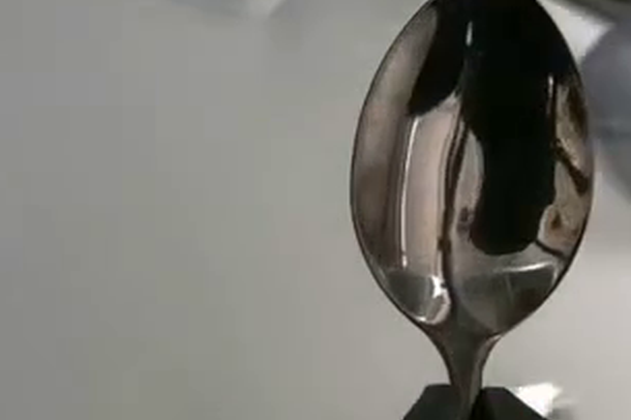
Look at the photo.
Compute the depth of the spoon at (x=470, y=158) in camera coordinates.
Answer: The camera is 102 mm from the spoon at (x=470, y=158).
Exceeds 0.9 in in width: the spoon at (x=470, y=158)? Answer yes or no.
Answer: Yes
